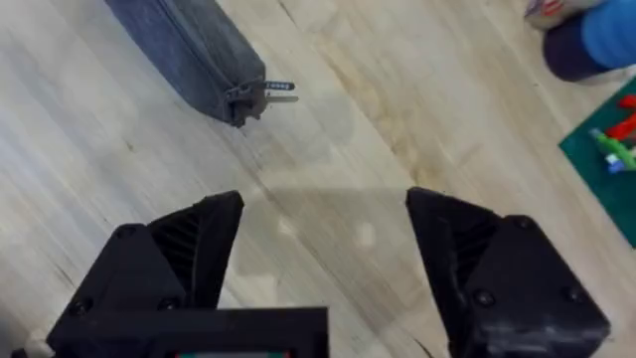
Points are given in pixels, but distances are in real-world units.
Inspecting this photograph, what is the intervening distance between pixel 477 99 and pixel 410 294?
230 mm

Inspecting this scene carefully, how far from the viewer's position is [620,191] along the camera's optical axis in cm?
43.4

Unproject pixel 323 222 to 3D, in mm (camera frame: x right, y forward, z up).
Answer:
(1, 385, -51)

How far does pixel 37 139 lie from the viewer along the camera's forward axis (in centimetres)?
34.6

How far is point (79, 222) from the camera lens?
0.352 m

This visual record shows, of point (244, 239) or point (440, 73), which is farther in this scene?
point (440, 73)

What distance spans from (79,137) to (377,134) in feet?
0.977

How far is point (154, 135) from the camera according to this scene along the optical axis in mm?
361

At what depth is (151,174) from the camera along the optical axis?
1.184ft

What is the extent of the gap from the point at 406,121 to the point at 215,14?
21.9 cm

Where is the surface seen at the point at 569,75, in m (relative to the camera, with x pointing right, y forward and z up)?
(0.279, 0.409, 0.112)

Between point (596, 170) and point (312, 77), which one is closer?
point (312, 77)

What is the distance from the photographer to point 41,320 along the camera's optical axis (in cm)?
34.8

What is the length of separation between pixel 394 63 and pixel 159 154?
26.3cm

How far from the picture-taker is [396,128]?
396 millimetres

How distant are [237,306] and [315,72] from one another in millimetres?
258

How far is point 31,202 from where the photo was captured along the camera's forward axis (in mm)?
346

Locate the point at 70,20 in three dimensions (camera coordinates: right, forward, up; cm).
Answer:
(-24.3, 35.0, 14.8)

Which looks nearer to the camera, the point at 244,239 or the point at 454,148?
the point at 244,239

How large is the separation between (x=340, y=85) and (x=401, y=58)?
0.248ft

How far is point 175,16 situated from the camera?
0.906 ft
